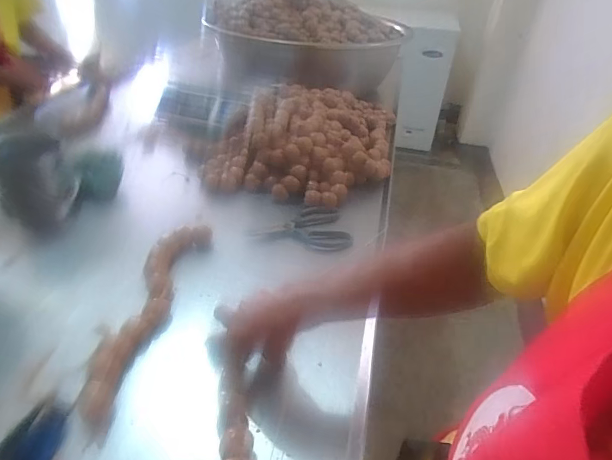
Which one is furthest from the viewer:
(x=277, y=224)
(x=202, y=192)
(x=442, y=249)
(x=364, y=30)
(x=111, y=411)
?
(x=364, y=30)

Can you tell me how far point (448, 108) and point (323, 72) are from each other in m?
1.610

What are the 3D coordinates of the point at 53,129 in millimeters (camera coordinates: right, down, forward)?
(-746, -295, 1176)

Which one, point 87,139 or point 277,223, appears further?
point 87,139

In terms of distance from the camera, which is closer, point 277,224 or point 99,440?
point 99,440

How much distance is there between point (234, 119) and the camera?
36.27 inches

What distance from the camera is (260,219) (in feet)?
2.565

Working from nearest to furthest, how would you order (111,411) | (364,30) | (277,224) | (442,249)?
(442,249) < (111,411) < (277,224) < (364,30)

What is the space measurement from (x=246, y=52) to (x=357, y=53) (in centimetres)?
32.9

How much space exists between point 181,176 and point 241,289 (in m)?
0.370

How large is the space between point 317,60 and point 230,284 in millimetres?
842

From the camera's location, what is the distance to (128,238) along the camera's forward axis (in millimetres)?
753

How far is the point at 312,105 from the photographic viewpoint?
91.3 cm

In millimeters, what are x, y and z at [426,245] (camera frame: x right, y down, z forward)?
(121, 16, 401)

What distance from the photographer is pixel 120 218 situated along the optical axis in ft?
2.529

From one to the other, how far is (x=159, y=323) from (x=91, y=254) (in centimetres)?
25.7

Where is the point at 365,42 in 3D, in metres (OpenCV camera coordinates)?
(0.173, -0.544, 1.159)

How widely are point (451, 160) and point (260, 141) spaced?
213.0cm

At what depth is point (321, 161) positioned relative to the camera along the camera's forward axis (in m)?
0.837

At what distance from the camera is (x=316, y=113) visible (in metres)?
0.905

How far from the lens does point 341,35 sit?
1167 millimetres

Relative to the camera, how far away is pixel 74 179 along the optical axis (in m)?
0.759

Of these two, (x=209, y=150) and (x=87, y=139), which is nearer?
(x=209, y=150)
